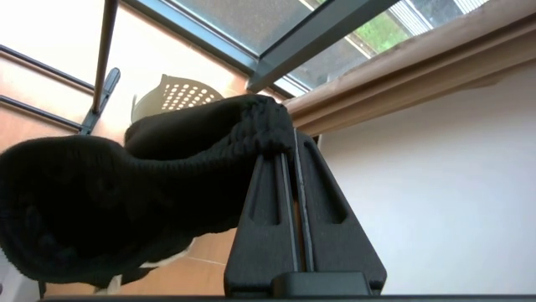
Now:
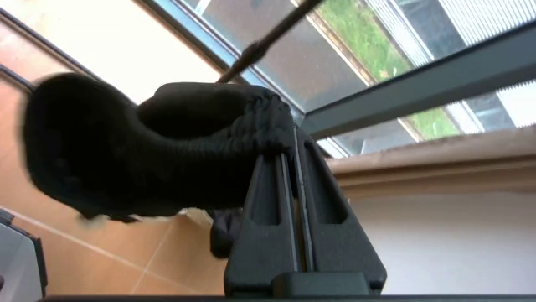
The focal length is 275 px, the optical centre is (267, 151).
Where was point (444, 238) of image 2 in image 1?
[412, 151]
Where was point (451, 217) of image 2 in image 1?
[416, 129]
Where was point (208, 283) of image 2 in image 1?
[192, 246]
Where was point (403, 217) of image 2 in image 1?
[372, 143]
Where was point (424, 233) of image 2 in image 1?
[393, 152]
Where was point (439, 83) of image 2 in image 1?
out of view
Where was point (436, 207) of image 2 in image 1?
[402, 124]
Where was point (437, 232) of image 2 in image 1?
[405, 147]
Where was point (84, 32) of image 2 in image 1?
out of view
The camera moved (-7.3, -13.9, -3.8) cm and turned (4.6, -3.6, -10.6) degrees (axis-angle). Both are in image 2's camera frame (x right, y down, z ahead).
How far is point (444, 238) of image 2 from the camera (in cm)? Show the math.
Match in image 1: (412, 151)
Lens distortion: small
Corrected for the turn = (412, 151) rotated by (-4.6, 3.6, 10.6) degrees = (431, 203)
Parallax in y = 203 - 238 = -35 px
Pixels from centre = 203 - 151 = 52 px
Depth = (focal length * move down - pixels from centre * move ahead) / parallax = (275 * (-13.9) - 52 * (-3.8)) / (-35) = (-3822.5 - (-197.6)) / (-35) = -3624.9 / (-35) = 103.6 cm
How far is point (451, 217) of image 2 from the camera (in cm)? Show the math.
Match in image 1: (416, 129)
Lens distortion: small
Corrected for the turn = (416, 129) rotated by (-4.6, 3.6, 10.6) degrees = (439, 181)
Parallax in y = 181 - 217 = -36 px
Pixels from centre = 181 - 151 = 30 px
Depth = (focal length * move down - pixels from centre * move ahead) / parallax = (275 * (-13.9) - 30 * (-3.8)) / (-36) = (-3822.5 - (-114)) / (-36) = -3708.5 / (-36) = 103.0 cm
